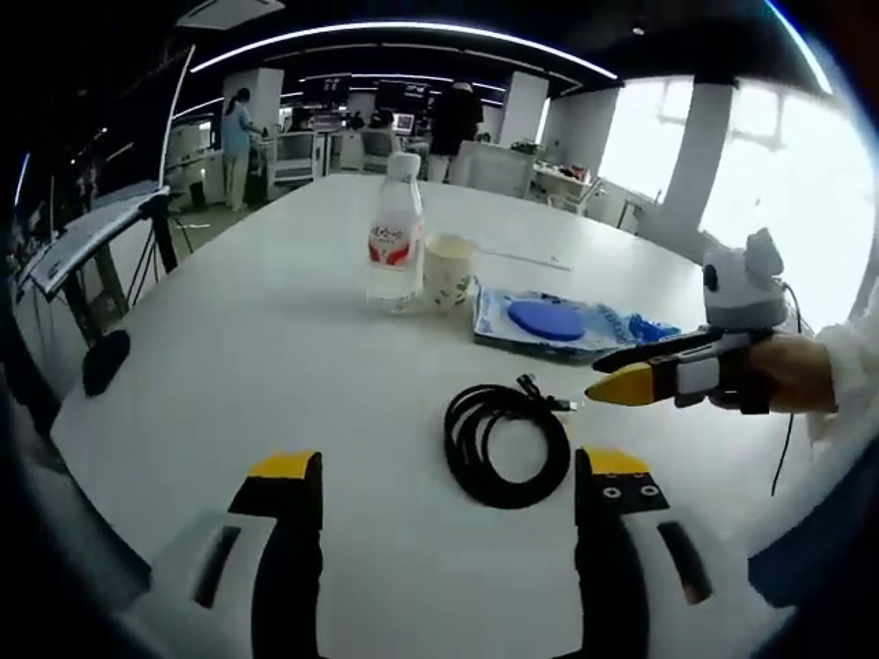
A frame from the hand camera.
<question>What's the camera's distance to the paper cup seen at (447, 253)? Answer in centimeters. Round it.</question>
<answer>Roughly 32 centimeters.</answer>
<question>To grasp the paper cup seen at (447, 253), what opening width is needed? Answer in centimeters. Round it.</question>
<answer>Roughly 5 centimeters.</answer>
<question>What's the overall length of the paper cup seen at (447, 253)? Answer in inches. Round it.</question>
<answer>Roughly 4 inches.</answer>
